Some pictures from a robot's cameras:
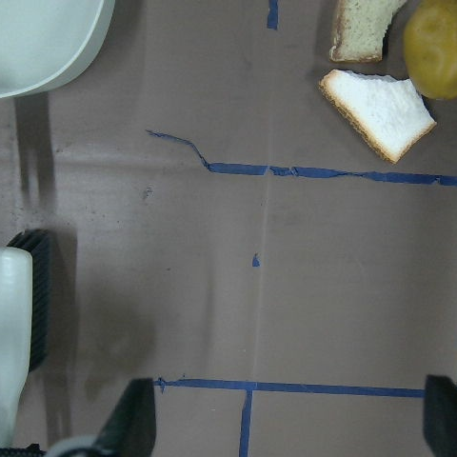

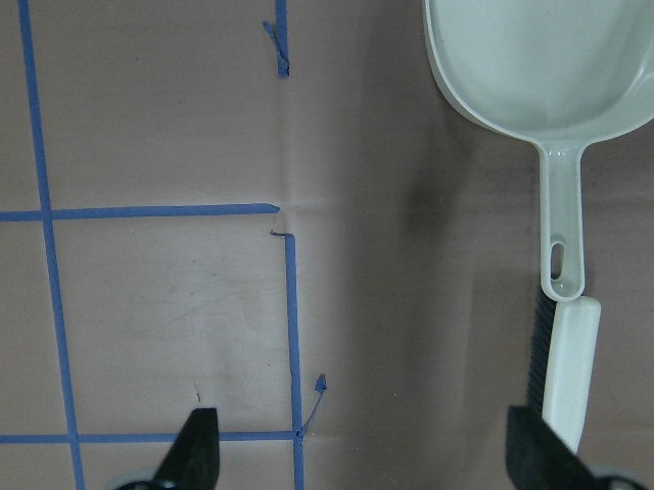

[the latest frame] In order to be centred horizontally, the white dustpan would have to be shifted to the left.
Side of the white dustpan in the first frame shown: left.
